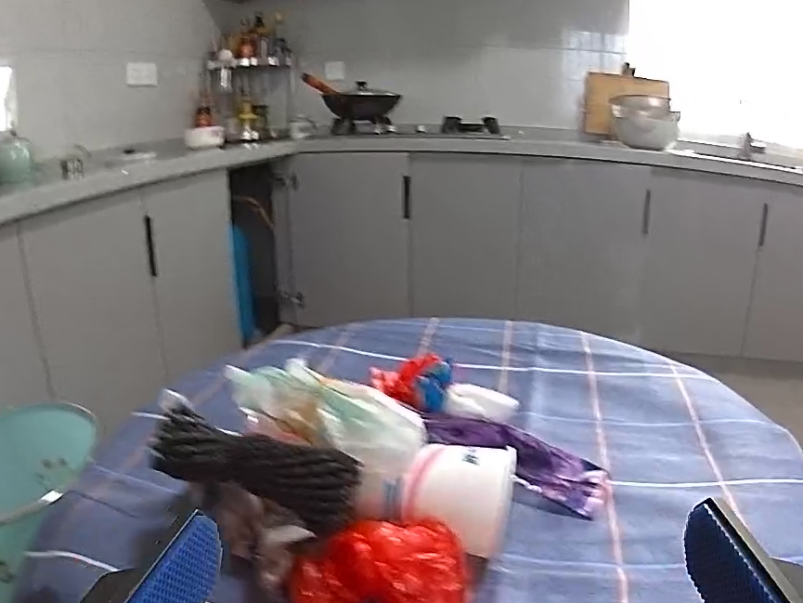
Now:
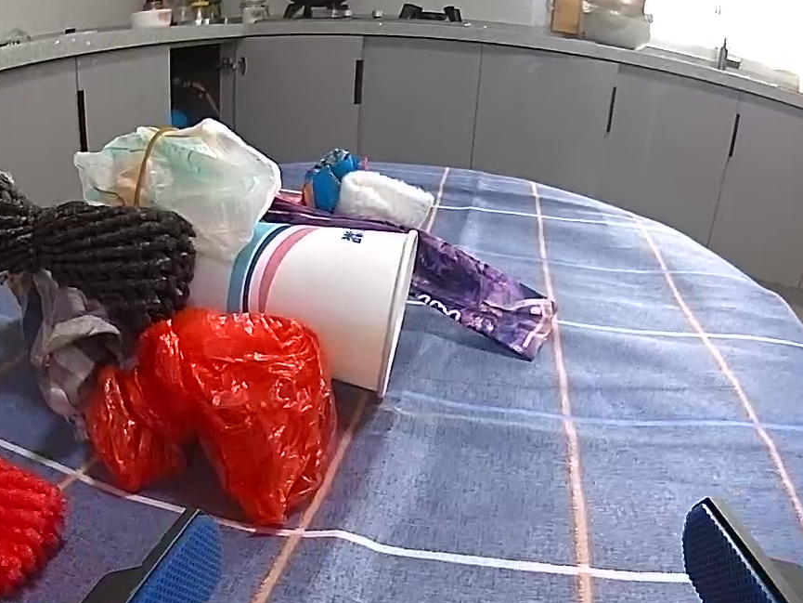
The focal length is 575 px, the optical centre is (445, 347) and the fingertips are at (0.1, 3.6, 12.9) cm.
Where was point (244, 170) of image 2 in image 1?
[397, 424]
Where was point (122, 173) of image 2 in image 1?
[287, 405]
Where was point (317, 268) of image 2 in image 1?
[449, 482]
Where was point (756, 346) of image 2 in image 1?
[763, 488]
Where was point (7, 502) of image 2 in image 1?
out of view
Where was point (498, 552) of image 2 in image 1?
out of view
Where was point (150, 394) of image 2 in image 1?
[344, 578]
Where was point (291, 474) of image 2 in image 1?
out of view
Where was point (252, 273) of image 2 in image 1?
[401, 485]
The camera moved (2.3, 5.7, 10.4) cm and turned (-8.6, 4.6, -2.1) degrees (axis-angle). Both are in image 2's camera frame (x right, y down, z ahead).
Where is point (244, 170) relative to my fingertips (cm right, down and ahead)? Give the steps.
Same point in image 1: (397, 424)
Lens distortion: too large to triangulate
Depth by eye ≈ 18.5 cm
Right of the camera ≈ -7.0 cm
Down from the camera ≈ -6.2 cm
From the fingertips = (right, down, depth) - fingertips = (-7.0, -6.2, 18.5) - (0.1, 3.6, 12.9) = (-7.1, -9.8, 5.6) cm
Between the fingers? no
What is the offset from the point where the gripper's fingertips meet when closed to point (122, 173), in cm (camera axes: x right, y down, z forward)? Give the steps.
Same point in image 1: (287, 405)
Lens distortion: too large to triangulate
Depth by eye ≈ 21.2 cm
Right of the camera ≈ -14.0 cm
Down from the camera ≈ -7.5 cm
From the fingertips = (right, down, depth) - fingertips = (-14.0, -7.5, 21.2) - (0.1, 3.6, 12.9) = (-14.1, -11.1, 8.3) cm
Between the fingers? no
